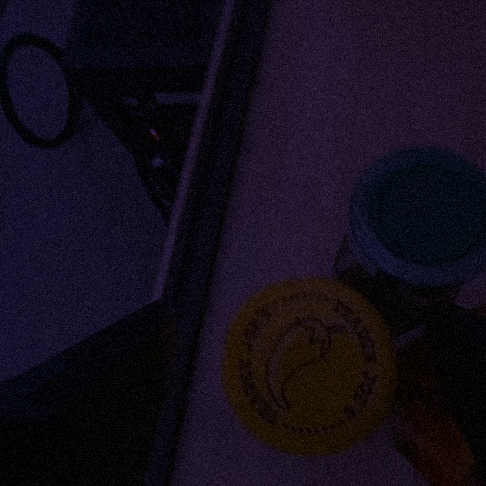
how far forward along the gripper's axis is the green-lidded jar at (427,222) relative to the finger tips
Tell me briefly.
Still 1.0 inches.
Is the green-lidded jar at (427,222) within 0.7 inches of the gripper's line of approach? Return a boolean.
false
